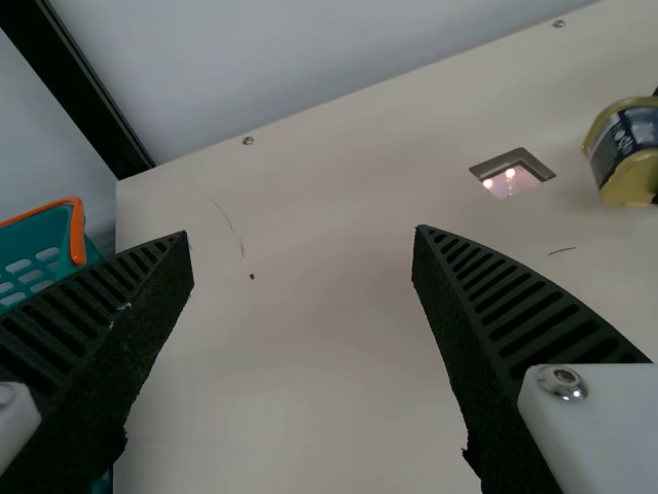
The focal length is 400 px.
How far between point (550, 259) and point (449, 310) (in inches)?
10.44

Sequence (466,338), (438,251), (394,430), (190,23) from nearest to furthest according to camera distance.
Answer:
1. (466,338)
2. (438,251)
3. (394,430)
4. (190,23)

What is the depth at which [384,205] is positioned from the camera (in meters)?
0.394

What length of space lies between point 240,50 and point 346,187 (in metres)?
0.238

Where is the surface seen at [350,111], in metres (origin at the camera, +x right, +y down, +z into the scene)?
(0.026, -0.163, 0.508)

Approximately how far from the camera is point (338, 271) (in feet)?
1.161

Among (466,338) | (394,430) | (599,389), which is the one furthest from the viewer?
(394,430)

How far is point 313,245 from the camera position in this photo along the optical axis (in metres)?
0.378

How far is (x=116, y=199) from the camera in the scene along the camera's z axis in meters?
0.482

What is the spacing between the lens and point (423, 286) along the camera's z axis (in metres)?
0.125

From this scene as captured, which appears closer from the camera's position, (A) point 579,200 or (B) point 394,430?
(B) point 394,430

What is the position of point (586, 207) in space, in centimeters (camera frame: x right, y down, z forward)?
(22.6, -2.9, 34.9)

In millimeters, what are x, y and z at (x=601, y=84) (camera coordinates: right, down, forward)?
(311, -178, 453)

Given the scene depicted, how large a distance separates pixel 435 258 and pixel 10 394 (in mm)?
97

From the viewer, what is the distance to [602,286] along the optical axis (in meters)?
0.298

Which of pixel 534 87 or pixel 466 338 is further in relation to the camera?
pixel 534 87

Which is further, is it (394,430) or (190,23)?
(190,23)

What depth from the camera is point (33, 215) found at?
0.415 m

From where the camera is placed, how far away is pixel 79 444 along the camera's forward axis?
0.077 meters

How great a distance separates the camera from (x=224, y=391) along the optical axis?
0.990 feet

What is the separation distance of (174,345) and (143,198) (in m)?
0.215

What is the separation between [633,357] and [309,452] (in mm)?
231

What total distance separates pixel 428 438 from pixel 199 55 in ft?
1.565
